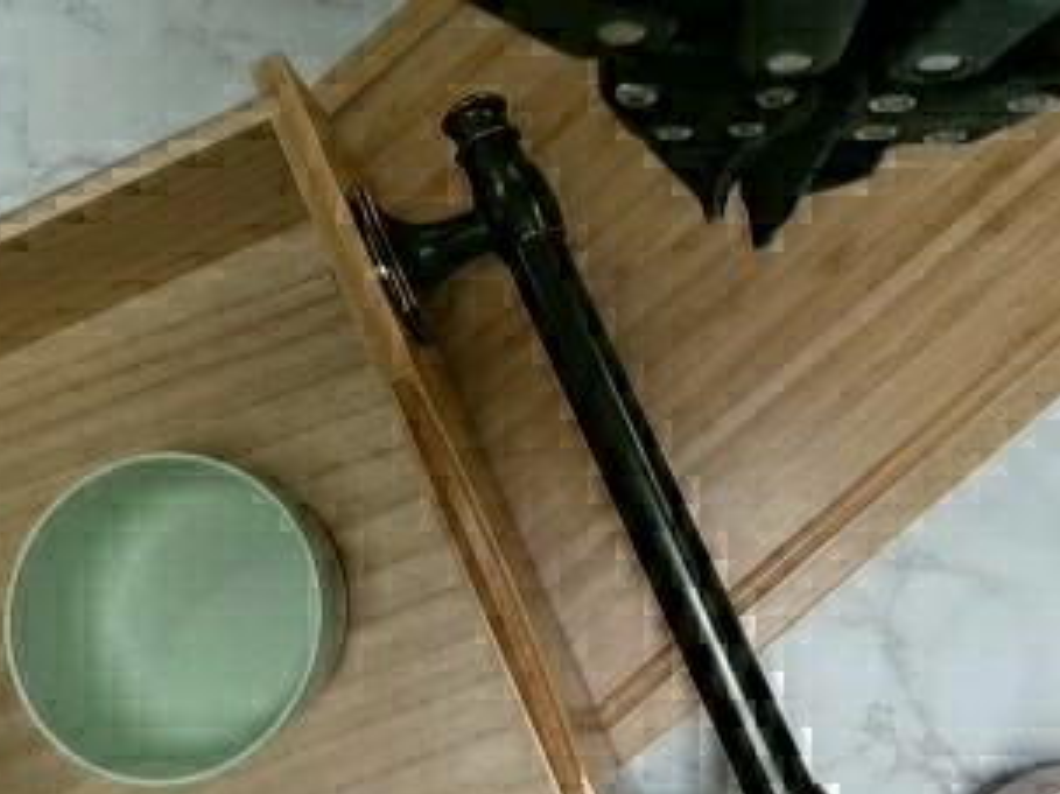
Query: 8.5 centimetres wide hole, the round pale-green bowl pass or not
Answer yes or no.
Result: no
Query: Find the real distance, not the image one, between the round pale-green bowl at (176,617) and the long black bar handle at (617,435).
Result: roughly 18.6 centimetres
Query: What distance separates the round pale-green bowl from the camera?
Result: roughly 41.0 centimetres
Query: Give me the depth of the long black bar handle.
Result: roughly 35.4 centimetres
